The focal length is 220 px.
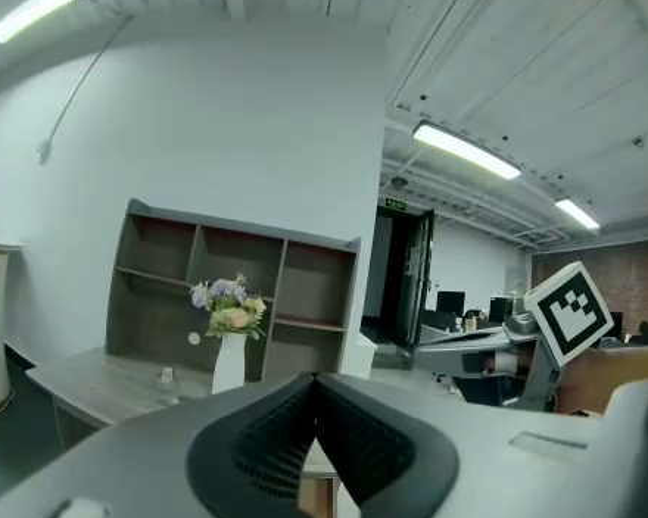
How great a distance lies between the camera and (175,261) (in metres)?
0.759

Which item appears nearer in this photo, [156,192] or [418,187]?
[156,192]

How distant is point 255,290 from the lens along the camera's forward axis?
2.629 feet

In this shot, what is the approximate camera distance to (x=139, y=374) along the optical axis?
0.545 m

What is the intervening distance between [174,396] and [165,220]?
0.584 meters

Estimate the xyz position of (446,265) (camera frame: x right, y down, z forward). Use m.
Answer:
(2.173, 0.110, 3.679)

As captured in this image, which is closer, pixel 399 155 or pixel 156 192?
pixel 156 192

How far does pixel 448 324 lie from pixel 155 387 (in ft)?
10.339

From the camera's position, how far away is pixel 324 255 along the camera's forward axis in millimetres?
856

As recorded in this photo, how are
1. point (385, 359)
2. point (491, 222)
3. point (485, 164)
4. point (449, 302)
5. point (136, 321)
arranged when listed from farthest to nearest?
point (491, 222)
point (385, 359)
point (449, 302)
point (485, 164)
point (136, 321)

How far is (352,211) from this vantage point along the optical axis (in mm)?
902

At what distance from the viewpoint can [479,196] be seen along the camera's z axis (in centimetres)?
275.4

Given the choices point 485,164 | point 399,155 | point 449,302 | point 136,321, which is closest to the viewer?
point 136,321

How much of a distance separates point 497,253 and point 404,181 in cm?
301.0

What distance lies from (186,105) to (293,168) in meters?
0.642

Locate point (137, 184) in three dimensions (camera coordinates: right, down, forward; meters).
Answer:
(-0.809, -0.333, 0.768)

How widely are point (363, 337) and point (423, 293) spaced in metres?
1.998

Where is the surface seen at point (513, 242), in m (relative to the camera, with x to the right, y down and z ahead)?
(4.068, -0.381, 4.006)

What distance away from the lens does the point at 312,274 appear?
0.843 m

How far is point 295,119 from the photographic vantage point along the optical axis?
2.964 ft

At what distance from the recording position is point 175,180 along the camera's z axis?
31.43 inches

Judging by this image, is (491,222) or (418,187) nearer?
(418,187)

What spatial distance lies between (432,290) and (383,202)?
1.745 metres
